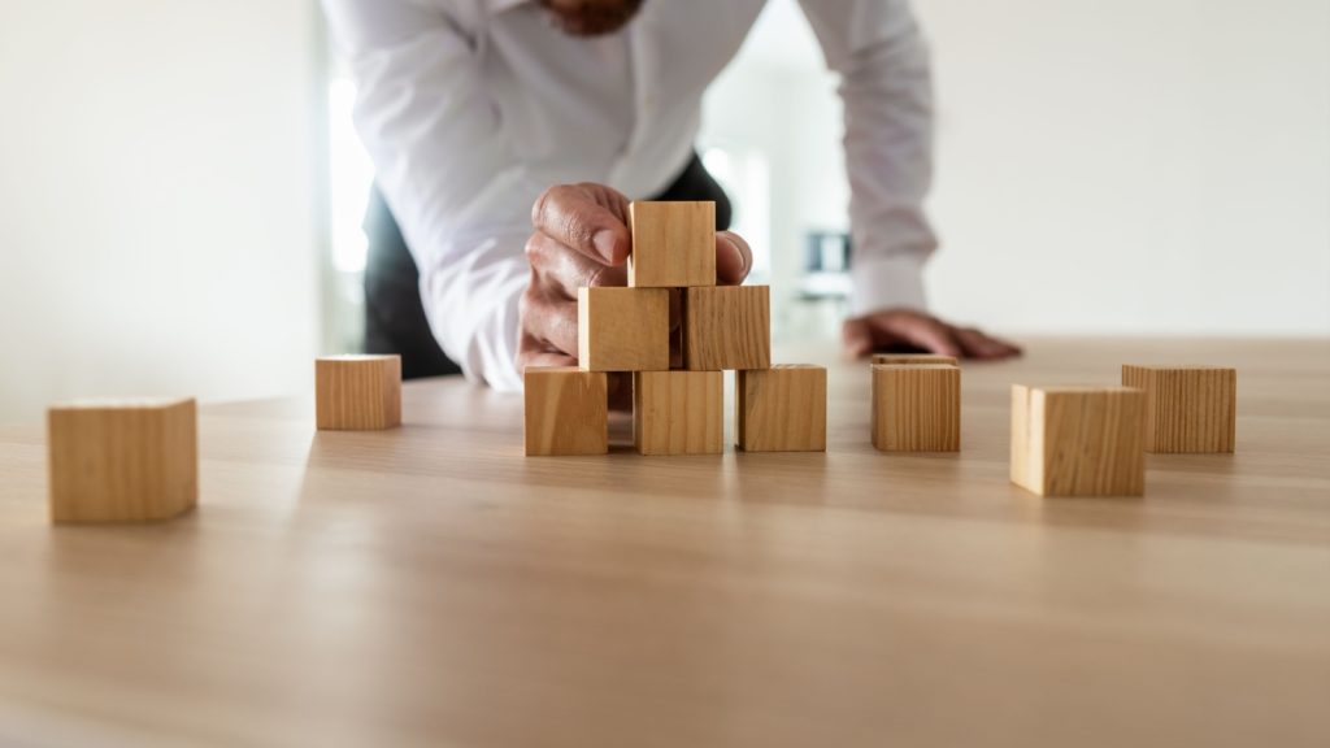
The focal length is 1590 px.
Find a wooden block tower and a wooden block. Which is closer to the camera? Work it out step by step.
Wooden block tower: at (702, 349), depth: about 68.8 cm
Wooden block: at (122, 460), depth: about 54.9 cm
Compare the depths: 54.9 < 68.8
Closer to the camera: wooden block
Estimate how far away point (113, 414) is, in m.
0.549
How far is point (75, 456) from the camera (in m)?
0.548
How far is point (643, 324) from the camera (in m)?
0.688
